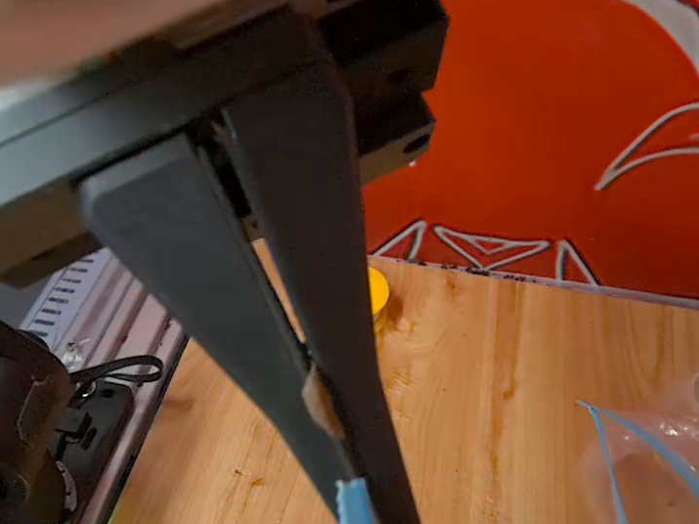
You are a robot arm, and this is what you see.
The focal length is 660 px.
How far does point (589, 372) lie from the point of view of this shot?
524 millimetres

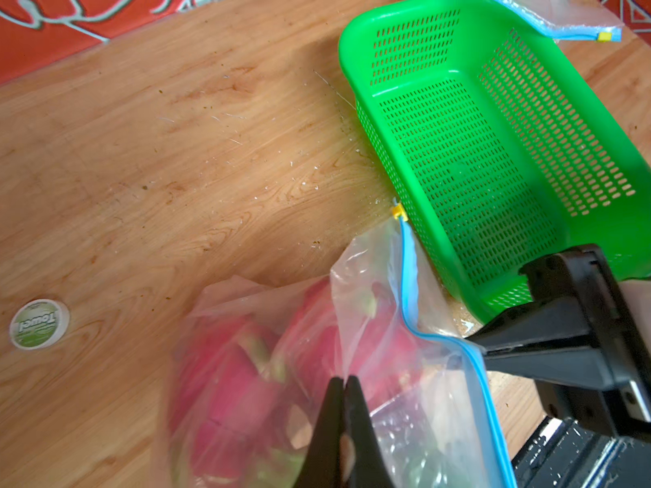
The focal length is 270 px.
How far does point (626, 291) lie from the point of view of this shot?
151 millimetres

